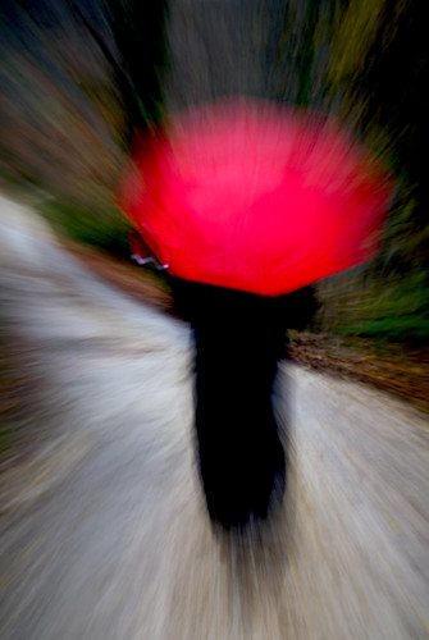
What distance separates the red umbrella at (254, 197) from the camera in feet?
4.9 feet
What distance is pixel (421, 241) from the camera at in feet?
4.9 feet
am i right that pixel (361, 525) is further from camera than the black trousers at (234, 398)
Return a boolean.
false
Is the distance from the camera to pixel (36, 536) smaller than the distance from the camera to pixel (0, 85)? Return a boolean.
true
